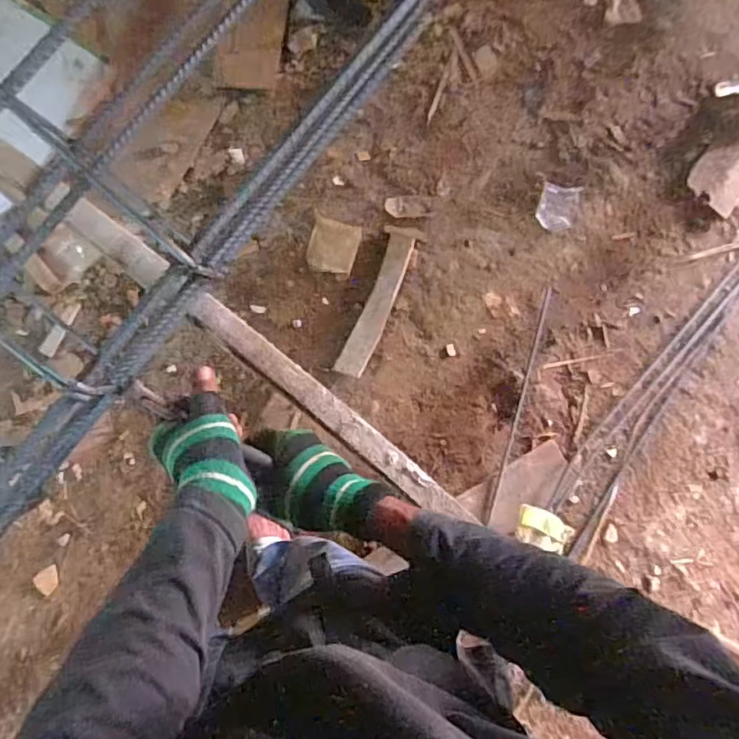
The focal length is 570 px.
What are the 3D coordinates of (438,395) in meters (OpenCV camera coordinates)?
(0.156, 0.060, 1.369)

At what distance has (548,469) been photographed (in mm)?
1383

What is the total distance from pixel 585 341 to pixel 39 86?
1.46m

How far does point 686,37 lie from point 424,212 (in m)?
0.84

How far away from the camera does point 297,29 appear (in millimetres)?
1429

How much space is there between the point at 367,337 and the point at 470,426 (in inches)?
12.54

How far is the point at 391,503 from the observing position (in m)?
0.53

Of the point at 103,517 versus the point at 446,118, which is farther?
the point at 446,118

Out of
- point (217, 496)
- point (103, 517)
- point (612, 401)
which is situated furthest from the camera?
point (612, 401)

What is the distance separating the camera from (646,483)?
1426 mm

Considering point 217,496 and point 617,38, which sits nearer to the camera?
point 217,496

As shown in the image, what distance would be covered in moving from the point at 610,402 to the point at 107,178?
1302 millimetres

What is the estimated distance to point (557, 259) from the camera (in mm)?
1459

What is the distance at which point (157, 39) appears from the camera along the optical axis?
139.6cm

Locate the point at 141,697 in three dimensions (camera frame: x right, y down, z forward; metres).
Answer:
(-0.146, 0.209, 0.359)

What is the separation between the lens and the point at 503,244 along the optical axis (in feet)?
4.76

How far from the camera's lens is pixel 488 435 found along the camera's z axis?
54.33 inches

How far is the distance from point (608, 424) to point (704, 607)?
472 millimetres

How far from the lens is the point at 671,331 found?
4.825 feet

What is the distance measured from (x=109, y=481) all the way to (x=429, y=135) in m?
1.15

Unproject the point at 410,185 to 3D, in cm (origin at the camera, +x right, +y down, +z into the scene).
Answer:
(9.8, -46.3, 144.6)

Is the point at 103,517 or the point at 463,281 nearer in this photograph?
the point at 103,517

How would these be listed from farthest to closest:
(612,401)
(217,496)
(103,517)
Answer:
(612,401) → (103,517) → (217,496)
